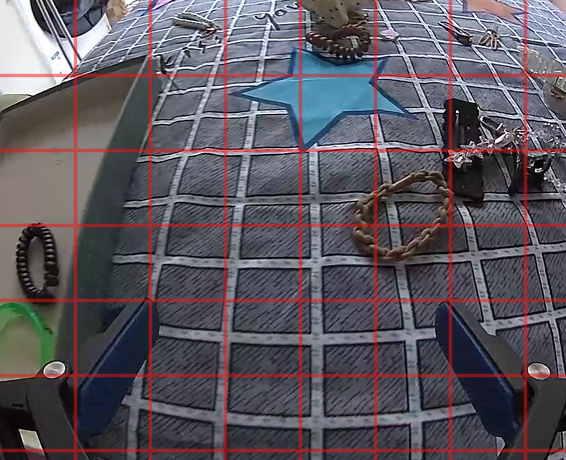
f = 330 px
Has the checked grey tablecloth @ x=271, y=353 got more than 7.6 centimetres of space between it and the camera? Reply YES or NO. YES.
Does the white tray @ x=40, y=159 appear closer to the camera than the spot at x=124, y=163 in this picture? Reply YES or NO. NO.
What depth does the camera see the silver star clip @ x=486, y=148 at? 17.7 centimetres.
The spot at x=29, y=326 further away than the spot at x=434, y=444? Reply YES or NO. YES.
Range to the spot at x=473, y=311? 14.1 centimetres.
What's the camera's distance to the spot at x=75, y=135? 24.4 centimetres.
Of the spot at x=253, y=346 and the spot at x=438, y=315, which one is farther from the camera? The spot at x=253, y=346.
